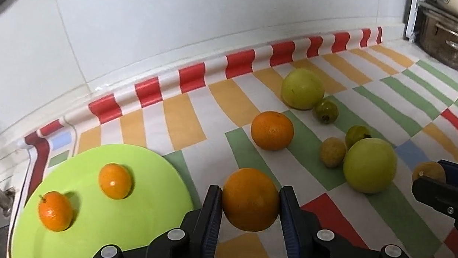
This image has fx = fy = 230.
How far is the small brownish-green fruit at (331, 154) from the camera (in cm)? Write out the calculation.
Physical size ≈ 2.9 cm
Endpoints: (329, 167), (336, 137)
Size in pixels = √((336 - 329)² + (167 - 137)²) = 31 px
Distance = focal length × physical size / size in pixels = 230 × 2.9 / 31 = 21.5 cm
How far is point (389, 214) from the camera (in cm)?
16.6
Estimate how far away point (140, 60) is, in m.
0.283
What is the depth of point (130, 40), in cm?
25.8
